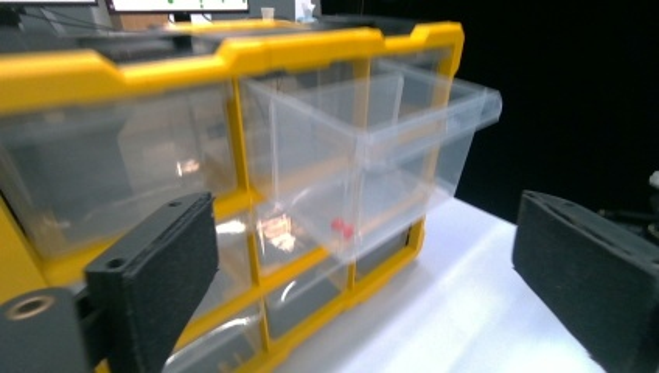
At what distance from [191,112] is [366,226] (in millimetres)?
119

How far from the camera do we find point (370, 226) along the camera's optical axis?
186 millimetres

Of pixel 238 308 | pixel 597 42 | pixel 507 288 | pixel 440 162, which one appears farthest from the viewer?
pixel 597 42

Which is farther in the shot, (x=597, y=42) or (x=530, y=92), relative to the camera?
(x=530, y=92)

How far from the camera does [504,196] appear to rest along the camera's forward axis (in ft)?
3.414

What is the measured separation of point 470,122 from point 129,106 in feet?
0.589

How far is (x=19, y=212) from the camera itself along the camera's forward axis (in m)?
0.160

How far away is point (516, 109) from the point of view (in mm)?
920

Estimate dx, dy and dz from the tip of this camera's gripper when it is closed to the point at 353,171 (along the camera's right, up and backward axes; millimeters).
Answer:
(1, 14, -43)

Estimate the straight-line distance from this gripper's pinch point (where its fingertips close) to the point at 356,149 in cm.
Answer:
4.0

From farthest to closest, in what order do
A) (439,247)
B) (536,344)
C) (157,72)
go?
(439,247), (536,344), (157,72)

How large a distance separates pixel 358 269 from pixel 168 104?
301mm

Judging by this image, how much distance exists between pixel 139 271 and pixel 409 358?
370 millimetres

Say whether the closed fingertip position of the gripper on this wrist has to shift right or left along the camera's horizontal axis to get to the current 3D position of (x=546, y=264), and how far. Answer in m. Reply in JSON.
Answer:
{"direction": "right", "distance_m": 0.044}

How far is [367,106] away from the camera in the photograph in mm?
240

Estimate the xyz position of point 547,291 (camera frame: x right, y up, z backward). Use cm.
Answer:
(5.4, -2.6, -8.4)

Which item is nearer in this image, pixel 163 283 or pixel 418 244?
pixel 163 283

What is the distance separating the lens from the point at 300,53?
0.225 metres

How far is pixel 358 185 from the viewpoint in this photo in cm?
16.0

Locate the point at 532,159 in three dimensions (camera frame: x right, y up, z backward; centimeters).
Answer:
(56.3, 7.7, -93.3)

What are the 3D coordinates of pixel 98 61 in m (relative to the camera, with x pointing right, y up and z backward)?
(-0.105, 0.057, -0.152)

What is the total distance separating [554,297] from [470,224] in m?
0.523

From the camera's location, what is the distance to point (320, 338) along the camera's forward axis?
382 mm

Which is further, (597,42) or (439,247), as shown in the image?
(597,42)

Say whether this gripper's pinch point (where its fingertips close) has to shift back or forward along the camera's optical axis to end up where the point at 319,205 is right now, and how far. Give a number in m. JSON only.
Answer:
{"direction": "forward", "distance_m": 0.076}

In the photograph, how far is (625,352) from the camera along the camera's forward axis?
0.064 meters

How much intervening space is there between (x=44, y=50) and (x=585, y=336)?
239 millimetres
